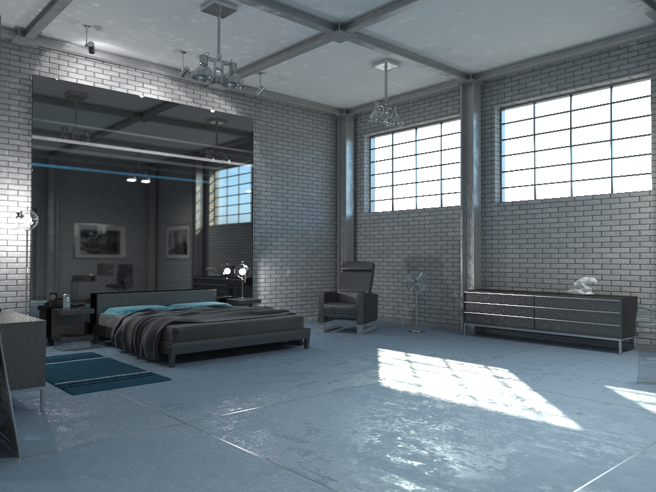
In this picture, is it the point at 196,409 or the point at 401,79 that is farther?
the point at 401,79

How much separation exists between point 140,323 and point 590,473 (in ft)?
16.2

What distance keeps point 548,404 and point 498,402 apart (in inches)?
15.1

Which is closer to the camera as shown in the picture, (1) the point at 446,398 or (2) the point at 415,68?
(1) the point at 446,398

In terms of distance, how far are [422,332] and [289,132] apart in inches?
168

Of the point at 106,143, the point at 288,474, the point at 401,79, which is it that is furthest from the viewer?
the point at 401,79

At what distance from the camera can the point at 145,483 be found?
292cm

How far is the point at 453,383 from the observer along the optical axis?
5.26 metres

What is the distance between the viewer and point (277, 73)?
879 centimetres

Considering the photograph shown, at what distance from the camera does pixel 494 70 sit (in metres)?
8.52

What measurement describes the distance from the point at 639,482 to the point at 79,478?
2911mm

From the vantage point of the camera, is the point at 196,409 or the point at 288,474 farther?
the point at 196,409

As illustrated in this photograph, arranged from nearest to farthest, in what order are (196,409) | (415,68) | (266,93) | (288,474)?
(288,474), (196,409), (415,68), (266,93)

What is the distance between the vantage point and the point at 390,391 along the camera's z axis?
16.2ft

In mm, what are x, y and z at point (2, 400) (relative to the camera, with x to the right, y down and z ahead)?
(-1975, 934, 3444)

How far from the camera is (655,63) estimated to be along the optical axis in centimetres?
709

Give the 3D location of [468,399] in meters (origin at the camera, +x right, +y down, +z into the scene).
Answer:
(1.15, 1.26, 4.67)

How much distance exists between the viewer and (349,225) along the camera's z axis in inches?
425

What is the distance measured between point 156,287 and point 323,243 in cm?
350

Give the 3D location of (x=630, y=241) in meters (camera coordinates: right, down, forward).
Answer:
(3.87, -0.05, 7.27)

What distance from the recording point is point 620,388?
5064 millimetres

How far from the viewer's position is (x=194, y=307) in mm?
8033

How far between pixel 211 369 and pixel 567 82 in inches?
241
